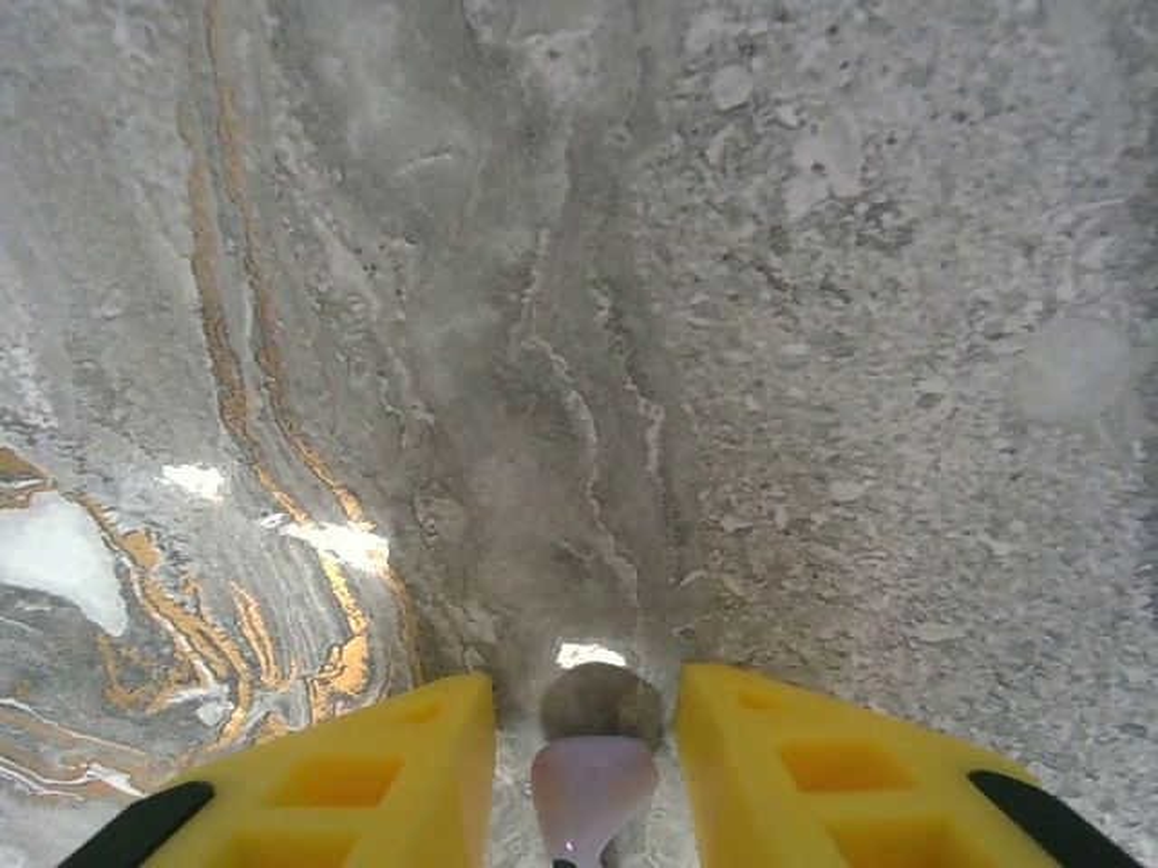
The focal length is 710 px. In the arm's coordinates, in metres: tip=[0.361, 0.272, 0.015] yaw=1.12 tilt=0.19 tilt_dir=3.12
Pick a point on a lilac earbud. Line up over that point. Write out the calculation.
Lilac earbud: at (590, 796)
Going straight down, the gripper lands at: (589, 698)
Error right in the image ≈ 0.001 m
Error up in the image ≈ -0.009 m
Image right, in the arm's axes = (cos(yaw), sin(yaw)) = (cos(1.12), sin(1.12)) = (0.436, 0.900)
Image up, in the arm's axes = (-sin(yaw), cos(yaw)) = (-0.900, 0.436)
Move = error right × image right + error up × image up = 0.001 × (0.436, 0.900) + (-0.009) × (-0.900, 0.436) = (0.009, -0.003) m
New position = tip + move = (0.361, 0.272) + (0.009, -0.003) = (0.370, 0.269) m
Length of the move = √(0.009² + (-0.003)²) = 0.009 m
Lined up already (within 0.02 m)? 0.009 < 0.02, so yes
